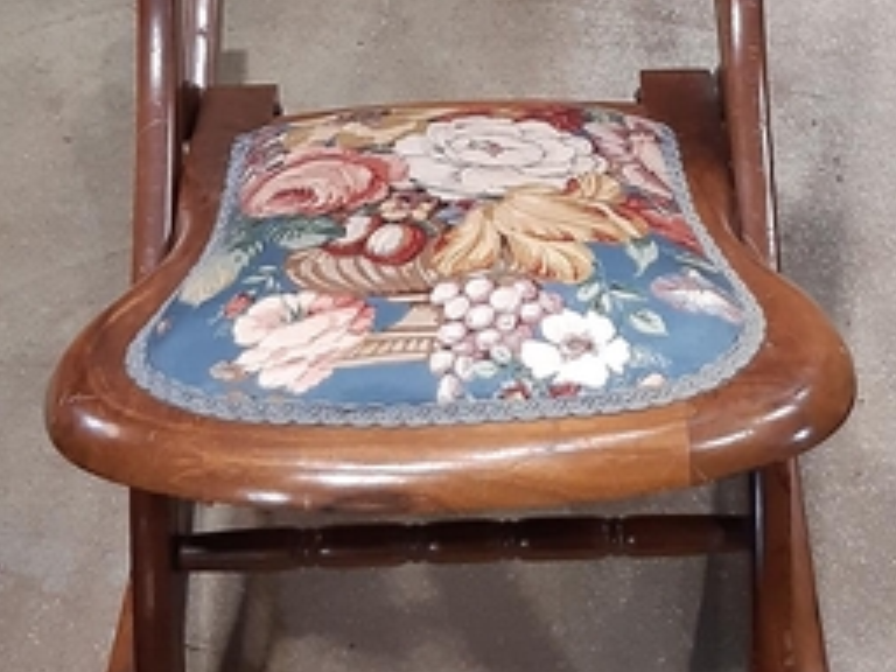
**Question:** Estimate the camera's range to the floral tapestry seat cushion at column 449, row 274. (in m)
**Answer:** roughly 1.609 meters

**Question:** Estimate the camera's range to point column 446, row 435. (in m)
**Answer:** roughly 1.477 meters

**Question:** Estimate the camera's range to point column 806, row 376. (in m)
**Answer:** roughly 1.511 meters

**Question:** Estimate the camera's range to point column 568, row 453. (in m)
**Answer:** roughly 1.468 meters

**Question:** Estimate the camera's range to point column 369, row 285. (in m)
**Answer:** roughly 1.609 meters

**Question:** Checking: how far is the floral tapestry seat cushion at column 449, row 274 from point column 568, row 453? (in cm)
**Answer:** roughly 17.1 centimeters

